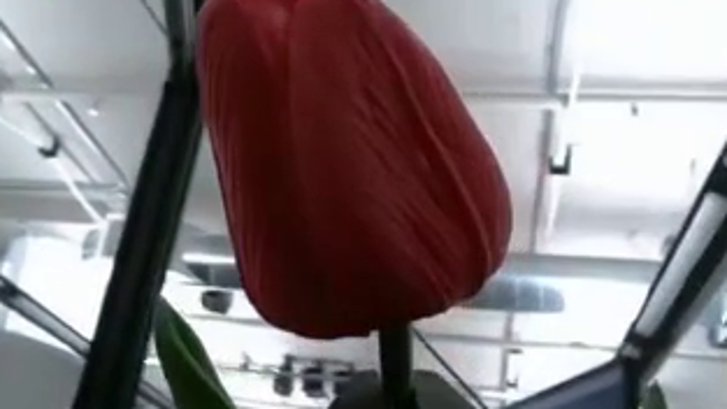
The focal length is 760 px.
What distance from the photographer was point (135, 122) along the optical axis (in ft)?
10.322

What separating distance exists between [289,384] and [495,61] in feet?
8.913

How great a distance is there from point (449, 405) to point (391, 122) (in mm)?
37

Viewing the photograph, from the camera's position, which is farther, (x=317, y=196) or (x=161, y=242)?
(x=161, y=242)

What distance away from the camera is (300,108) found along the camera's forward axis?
0.098m

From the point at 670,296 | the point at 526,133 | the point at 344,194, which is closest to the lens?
the point at 344,194

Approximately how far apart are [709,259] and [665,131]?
704 millimetres

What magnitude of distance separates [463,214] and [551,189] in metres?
3.221

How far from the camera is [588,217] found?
340.0cm

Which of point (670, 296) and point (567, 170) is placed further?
point (567, 170)

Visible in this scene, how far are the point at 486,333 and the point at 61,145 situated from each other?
7.735 feet

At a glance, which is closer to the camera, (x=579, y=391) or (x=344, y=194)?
(x=344, y=194)

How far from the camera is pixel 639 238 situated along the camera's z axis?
3.467 metres

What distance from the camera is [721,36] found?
7.913ft

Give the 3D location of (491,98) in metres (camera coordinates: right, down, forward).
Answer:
(0.457, -0.374, 2.787)

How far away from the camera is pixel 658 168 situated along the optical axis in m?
3.028

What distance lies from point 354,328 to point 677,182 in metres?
3.243

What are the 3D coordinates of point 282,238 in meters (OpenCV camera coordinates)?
(-0.011, 0.005, 0.099)

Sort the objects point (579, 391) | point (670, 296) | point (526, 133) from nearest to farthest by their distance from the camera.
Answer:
point (579, 391), point (670, 296), point (526, 133)

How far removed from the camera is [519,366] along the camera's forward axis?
4.148 metres

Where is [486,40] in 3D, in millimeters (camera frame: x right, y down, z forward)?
(399, -529, 2548)

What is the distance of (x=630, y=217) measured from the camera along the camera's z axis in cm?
335.6

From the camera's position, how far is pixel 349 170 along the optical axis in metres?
0.097
